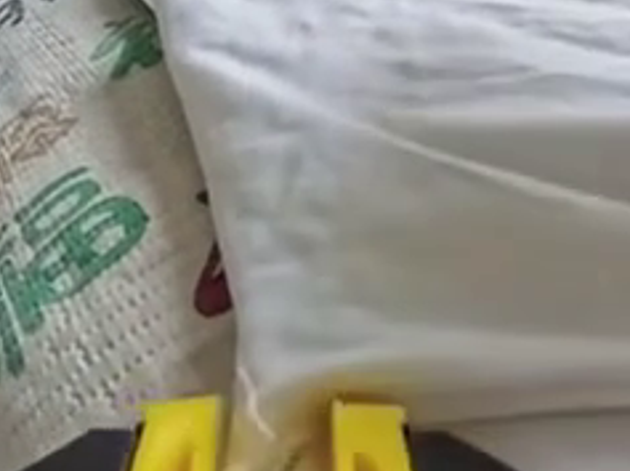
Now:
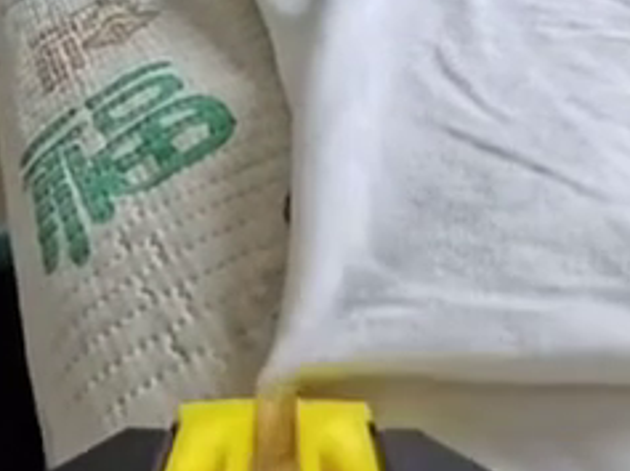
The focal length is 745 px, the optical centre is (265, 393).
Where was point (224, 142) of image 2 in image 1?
[138, 241]
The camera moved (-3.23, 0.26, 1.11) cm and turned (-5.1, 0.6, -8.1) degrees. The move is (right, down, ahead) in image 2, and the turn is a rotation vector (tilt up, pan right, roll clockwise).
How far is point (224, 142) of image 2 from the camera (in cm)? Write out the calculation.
Same point in image 1: (138, 241)
Lens distortion: too large to triangulate
Depth ≈ 32.8 cm
